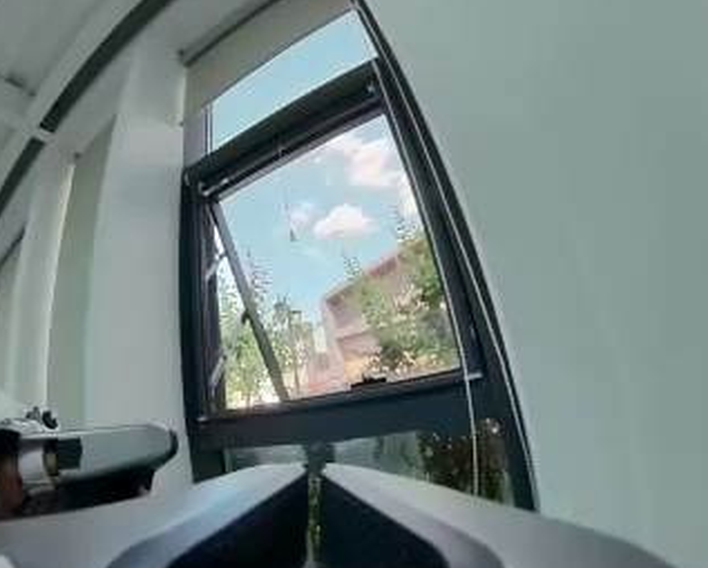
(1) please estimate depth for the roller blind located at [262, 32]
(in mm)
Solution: 1005 millimetres
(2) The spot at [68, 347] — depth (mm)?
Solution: 978 millimetres
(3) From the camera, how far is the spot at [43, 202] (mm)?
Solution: 1219 millimetres
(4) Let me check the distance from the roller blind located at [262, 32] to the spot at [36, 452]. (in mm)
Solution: 1317 millimetres
